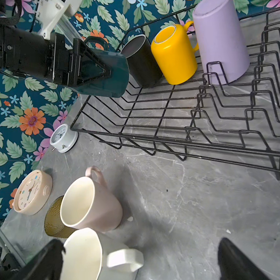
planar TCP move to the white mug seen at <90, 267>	left: 70mm; down: 199mm
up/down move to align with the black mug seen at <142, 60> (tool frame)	up: 51mm
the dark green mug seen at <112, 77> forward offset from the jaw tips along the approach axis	289mm
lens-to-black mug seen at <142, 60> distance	445mm
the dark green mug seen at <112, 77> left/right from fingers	left: 41mm
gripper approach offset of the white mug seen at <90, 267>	109mm
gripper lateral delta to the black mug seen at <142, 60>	right: 18mm
